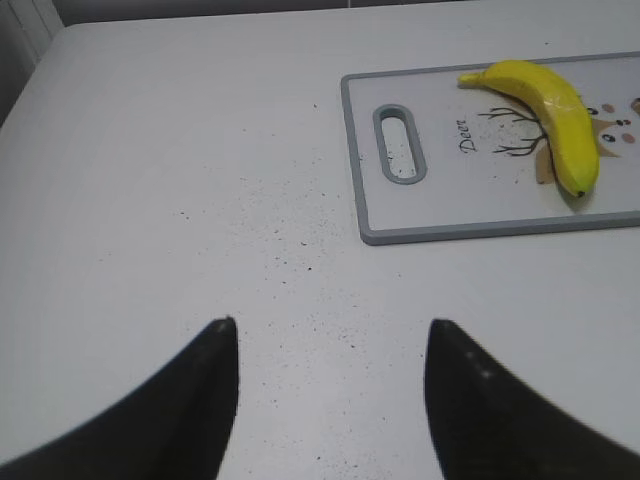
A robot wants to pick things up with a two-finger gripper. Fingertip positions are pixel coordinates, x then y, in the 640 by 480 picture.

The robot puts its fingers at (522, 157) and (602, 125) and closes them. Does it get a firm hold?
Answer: Yes

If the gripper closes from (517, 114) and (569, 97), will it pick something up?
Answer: Yes

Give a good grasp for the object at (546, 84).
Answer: [[516, 136], [592, 111]]

